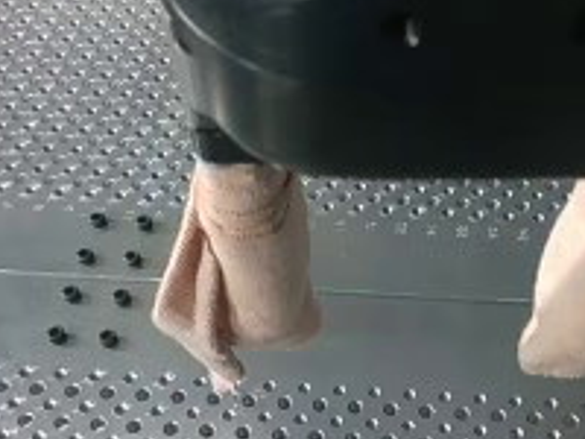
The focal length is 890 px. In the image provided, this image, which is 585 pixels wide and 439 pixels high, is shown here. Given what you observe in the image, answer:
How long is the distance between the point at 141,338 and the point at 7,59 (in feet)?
0.961

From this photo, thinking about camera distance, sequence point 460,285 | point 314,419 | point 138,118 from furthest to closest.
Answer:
point 138,118 → point 460,285 → point 314,419

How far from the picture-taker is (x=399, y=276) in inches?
21.68

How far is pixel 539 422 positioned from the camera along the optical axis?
1.565 feet

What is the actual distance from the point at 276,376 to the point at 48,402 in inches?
5.00

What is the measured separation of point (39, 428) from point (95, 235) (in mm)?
139

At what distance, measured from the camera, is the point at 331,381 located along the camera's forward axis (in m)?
0.504

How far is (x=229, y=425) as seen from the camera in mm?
490

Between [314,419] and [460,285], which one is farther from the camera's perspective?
[460,285]

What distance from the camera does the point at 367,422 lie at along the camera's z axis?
48.5 centimetres

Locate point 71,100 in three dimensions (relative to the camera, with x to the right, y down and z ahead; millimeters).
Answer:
(-161, -87, 679)

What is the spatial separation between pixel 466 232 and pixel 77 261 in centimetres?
24.8

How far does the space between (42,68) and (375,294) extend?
0.331m

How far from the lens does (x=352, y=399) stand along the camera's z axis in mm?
495

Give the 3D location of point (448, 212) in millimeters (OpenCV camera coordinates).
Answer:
(104, -5, 584)

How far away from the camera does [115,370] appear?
0.520 meters

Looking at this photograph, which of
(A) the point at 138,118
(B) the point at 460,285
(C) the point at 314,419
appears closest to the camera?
(C) the point at 314,419

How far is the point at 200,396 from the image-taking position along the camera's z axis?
19.83 inches

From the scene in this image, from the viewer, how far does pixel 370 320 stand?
53.0cm

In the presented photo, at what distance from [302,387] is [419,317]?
8.4cm

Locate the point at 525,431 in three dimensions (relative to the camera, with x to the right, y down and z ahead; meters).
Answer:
(0.127, 0.116, 0.474)

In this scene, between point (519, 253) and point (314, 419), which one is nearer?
point (314, 419)
